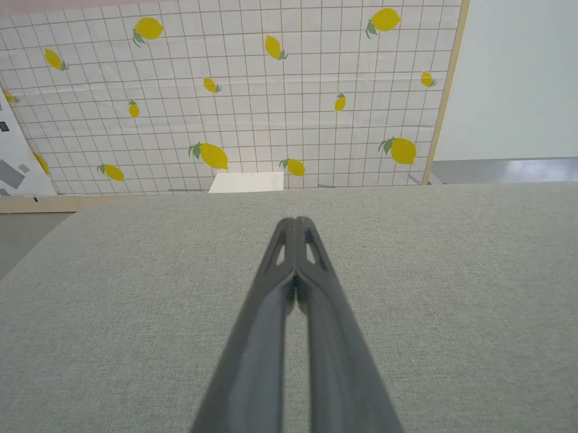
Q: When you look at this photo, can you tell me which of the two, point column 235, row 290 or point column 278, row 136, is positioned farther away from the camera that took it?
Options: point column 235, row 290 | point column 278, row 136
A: point column 278, row 136
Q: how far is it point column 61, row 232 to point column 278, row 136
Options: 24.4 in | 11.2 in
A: 24.4 in
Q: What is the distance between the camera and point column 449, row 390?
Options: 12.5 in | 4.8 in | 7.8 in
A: 7.8 in
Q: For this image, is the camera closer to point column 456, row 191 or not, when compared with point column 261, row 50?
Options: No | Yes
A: Yes
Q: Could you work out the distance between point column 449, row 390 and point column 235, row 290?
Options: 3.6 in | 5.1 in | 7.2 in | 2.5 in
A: 7.2 in
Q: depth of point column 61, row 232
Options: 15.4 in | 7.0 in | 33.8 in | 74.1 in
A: 15.4 in
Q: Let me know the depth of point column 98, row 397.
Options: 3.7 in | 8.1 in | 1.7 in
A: 8.1 in
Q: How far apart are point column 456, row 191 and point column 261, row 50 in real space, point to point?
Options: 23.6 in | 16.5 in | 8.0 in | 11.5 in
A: 23.6 in
